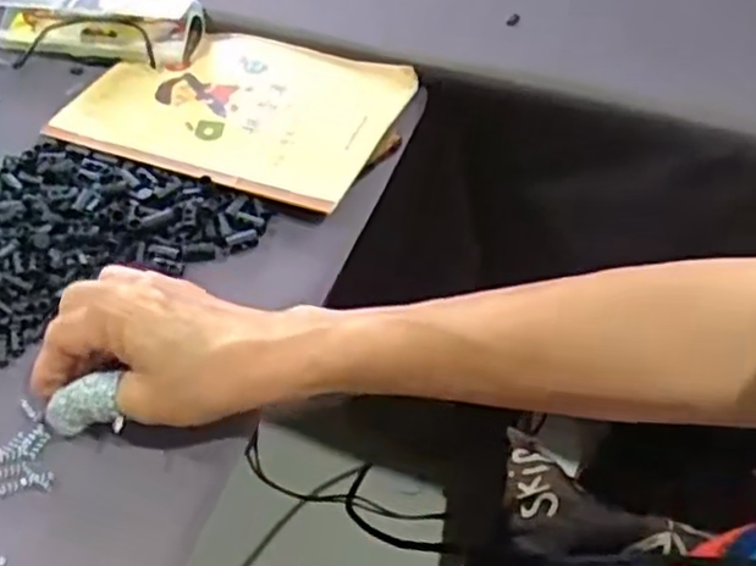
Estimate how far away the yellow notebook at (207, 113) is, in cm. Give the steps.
Opposite edges: (44, 131), (418, 82)
Real size ≈ 24.8 cm
Apparent size = √((418 - 44)² + (131 - 82)²) = 377 px
Focal length ≈ 820 px
Depth = focal length × real size / apparent size = 820 × 24.8 / 377 = 53.9 cm
